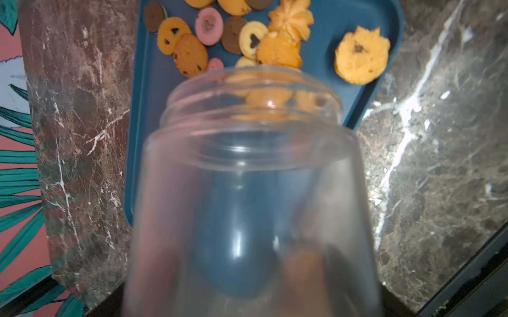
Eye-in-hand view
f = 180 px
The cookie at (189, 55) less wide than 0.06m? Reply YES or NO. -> YES
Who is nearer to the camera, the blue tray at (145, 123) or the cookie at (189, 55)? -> the cookie
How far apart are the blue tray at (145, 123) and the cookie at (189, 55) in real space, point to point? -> 0.125m
